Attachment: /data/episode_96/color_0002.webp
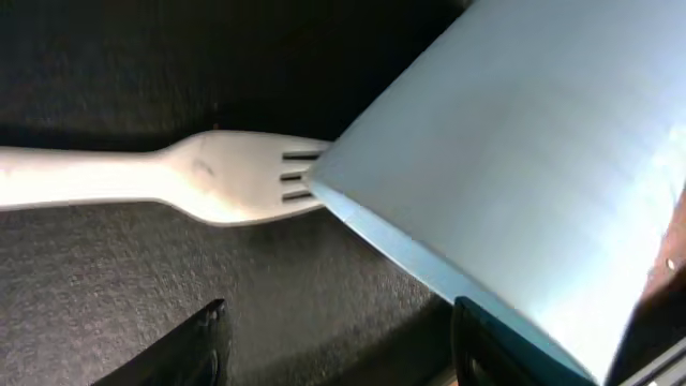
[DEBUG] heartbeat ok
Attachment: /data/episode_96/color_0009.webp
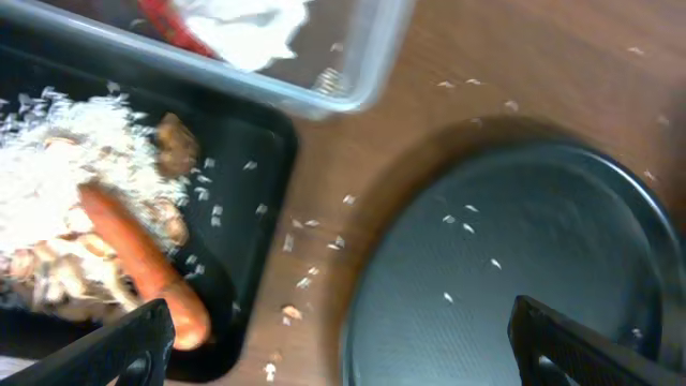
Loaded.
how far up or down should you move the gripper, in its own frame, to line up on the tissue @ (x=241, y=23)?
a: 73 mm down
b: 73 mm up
b: 73 mm up
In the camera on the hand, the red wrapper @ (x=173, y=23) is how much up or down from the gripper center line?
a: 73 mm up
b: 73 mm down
a: 73 mm up
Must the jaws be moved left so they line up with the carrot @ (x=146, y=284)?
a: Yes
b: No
a: Yes
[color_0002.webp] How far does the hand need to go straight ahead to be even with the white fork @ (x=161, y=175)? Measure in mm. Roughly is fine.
18 mm.
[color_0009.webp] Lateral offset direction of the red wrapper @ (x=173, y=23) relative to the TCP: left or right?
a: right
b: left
b: left
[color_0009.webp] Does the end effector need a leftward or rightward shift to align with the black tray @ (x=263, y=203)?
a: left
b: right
a: left
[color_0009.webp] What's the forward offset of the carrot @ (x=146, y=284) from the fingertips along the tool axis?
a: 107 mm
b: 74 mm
a: 107 mm
